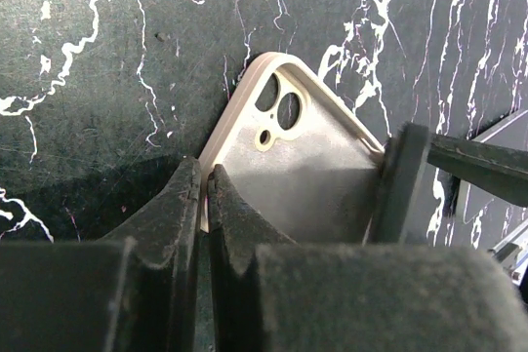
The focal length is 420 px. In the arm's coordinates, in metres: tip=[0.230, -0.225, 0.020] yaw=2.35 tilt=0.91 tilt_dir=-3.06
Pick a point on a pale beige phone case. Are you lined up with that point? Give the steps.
Pale beige phone case: at (302, 169)
Going straight down, the gripper lands at: (190, 166)
Offset right in the image ≈ 0.063 m
Offset up in the image ≈ -0.014 m
Image right, in the arm's axes = (cos(yaw), sin(yaw)) = (cos(2.35), sin(2.35)) = (-0.703, 0.711)
Image up, in the arm's axes = (-sin(yaw), cos(yaw)) = (-0.711, -0.703)
Move = offset right × image right + offset up × image up = 0.063 × (-0.703, 0.711) + (-0.014) × (-0.711, -0.703) = (-0.034, 0.055) m
Goal = tip + move = (0.230, -0.225) + (-0.034, 0.055) = (0.196, -0.170) m
Length of the move = √((-0.034)² + 0.055²) = 0.065 m
Lined up (within 0.02 m)? 0.065 ≥ 0.02, so no
